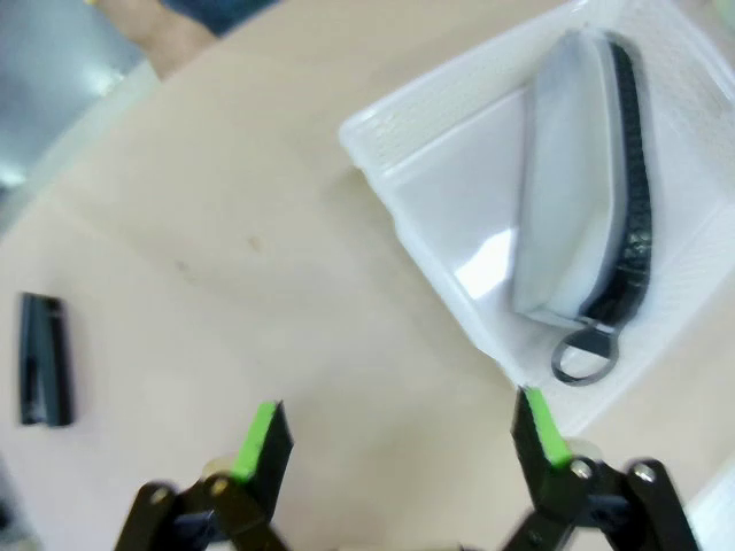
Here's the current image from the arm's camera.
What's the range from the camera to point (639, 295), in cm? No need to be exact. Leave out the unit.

19

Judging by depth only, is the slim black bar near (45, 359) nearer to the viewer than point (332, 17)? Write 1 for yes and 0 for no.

1

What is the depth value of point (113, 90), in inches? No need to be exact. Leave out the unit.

41

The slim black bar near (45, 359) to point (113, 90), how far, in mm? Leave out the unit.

1162

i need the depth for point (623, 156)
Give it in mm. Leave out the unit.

203

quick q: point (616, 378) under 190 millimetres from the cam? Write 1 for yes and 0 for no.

0

